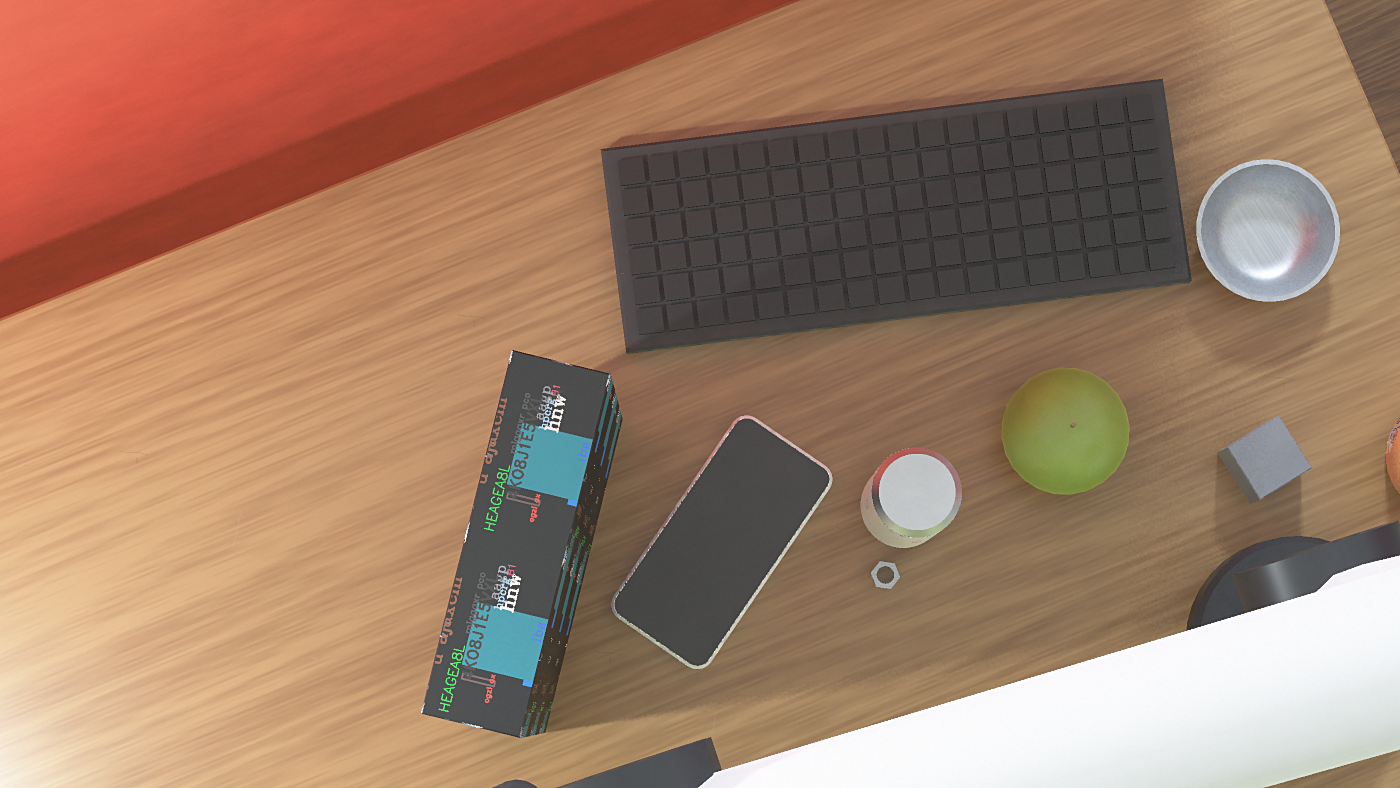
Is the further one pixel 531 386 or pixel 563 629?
pixel 563 629

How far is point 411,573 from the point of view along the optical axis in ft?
6.498

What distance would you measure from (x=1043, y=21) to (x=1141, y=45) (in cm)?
6.4

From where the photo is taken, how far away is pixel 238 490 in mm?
1986

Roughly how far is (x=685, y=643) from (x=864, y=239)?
27.6 centimetres

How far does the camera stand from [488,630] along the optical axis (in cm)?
170.0

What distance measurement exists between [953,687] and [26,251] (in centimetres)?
70.0

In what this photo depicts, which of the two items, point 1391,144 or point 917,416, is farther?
point 1391,144

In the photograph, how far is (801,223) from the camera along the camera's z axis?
1.986 metres

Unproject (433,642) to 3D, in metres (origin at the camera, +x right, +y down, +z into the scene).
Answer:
(-0.166, 0.155, 1.976)

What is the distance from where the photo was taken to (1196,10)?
2.016 metres

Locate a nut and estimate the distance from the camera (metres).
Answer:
(892,568), 1.973 metres

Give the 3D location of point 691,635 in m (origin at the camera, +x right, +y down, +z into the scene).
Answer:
(-0.005, 0.150, 1.969)

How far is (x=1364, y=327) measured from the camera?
1996 millimetres

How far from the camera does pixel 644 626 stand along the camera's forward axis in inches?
77.53

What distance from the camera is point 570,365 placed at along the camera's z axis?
1714mm

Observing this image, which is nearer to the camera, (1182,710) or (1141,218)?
(1182,710)

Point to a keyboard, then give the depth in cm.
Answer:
(895, 216), 198.8 cm

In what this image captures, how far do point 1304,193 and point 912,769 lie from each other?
0.675 meters
